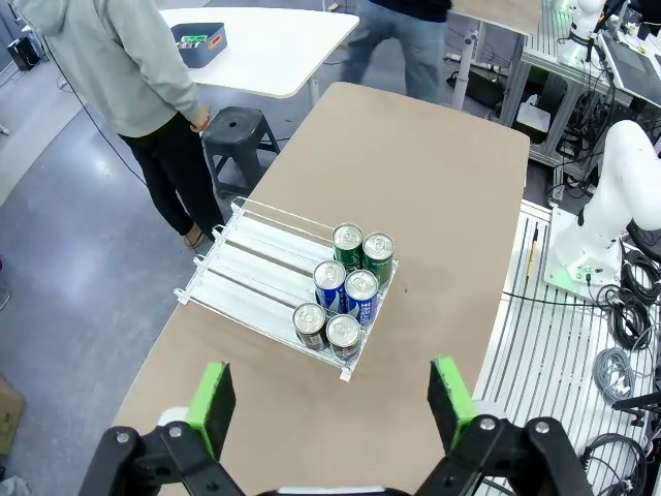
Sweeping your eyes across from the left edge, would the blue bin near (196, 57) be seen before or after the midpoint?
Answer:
before
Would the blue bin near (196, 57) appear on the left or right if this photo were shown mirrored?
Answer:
right
